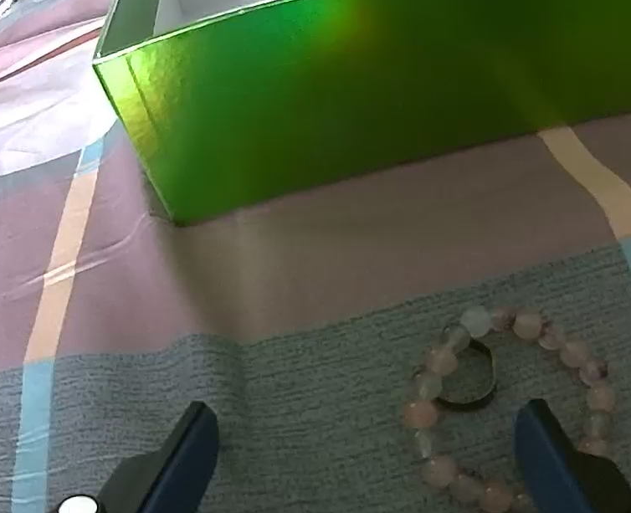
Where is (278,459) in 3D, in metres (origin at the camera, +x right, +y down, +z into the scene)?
(-0.010, 0.052, 0.125)

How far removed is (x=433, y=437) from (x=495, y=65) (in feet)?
0.395

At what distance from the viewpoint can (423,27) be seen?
0.143m

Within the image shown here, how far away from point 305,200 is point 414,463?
0.100 m

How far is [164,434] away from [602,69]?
197 millimetres

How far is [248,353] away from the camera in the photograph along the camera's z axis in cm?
14.8

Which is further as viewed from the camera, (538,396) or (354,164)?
(354,164)

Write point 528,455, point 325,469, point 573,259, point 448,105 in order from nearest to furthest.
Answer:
point 528,455 < point 325,469 < point 573,259 < point 448,105

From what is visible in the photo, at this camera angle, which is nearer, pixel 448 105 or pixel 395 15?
pixel 395 15

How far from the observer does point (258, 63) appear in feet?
0.468

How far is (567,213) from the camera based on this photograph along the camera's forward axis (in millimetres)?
158

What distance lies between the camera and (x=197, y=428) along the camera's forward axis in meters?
0.106

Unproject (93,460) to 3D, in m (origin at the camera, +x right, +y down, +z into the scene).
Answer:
(-0.067, 0.059, 0.133)

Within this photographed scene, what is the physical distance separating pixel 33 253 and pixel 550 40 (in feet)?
0.711

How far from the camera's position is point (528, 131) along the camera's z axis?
0.185 m

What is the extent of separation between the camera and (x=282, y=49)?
5.57 inches

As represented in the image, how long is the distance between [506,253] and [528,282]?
0.042ft

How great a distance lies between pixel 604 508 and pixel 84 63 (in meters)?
0.367

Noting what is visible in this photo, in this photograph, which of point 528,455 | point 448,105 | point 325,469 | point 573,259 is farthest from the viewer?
point 448,105

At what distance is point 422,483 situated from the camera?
115 millimetres

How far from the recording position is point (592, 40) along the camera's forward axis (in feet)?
0.506

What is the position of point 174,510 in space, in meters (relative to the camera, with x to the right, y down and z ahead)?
(-0.028, 0.047, 0.086)

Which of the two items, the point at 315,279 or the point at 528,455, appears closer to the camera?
the point at 528,455
